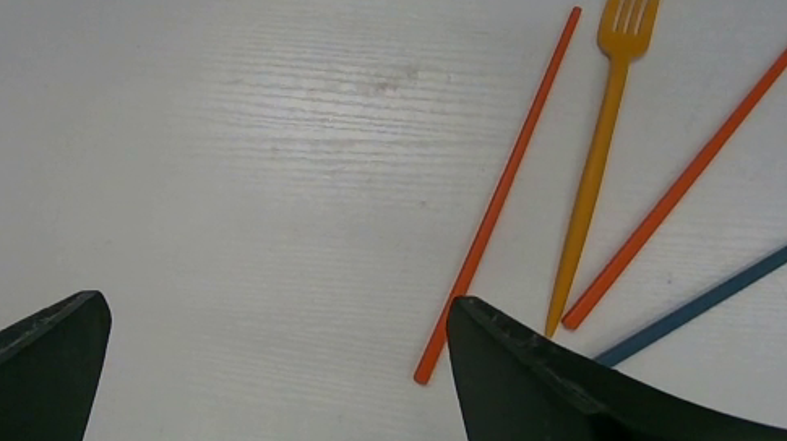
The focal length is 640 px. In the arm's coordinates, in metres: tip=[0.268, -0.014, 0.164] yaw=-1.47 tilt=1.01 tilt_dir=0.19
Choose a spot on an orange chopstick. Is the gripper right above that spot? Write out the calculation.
Orange chopstick: pixel (536, 107)
Going straight down, the gripper lands at: (335, 310)
Gap right in the picture ≈ 0.094 m
Gap up in the picture ≈ 0.092 m
Picture right, in the arm's axes = (cos(yaw), sin(yaw)) = (cos(-1.47), sin(-1.47)) = (0.101, -0.995)
Picture up, in the arm's axes = (-sin(yaw), cos(yaw)) = (0.995, 0.101)
Move = gap right · picture right + gap up · picture up = 0.094 · (0.101, -0.995) + 0.092 · (0.995, 0.101) = (0.101, -0.084) m
New position = tip + move = (0.268, -0.014) + (0.101, -0.084) = (0.369, -0.098) m
Distance to move = √(0.101² + (-0.084)²) = 0.131 m
Lined up (within 0.02 m)? 0.131 ≥ 0.02, so no
